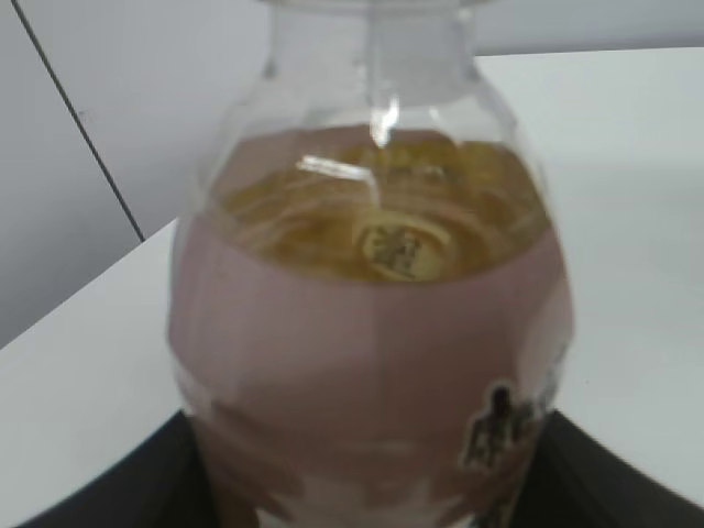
Input: does point (x=133, y=191) sit further than 100 cm away from the lens
(Y/N)
Output: N.
Input: Point (x=672, y=448) or point (x=655, y=107): which one is farther away from the camera?
Output: The more distant is point (x=655, y=107).
Input: Would you say point (x=644, y=160) is behind point (x=155, y=482), depth-wise, from the camera's view? (Y/N)
Output: Y.
Input: How far away from the viewer does point (x=666, y=322) sit?
Output: Its depth is about 27.2 cm.
Input: What's the z-distance of point (x=146, y=257) from the camera?
Output: That's 43.1 cm.
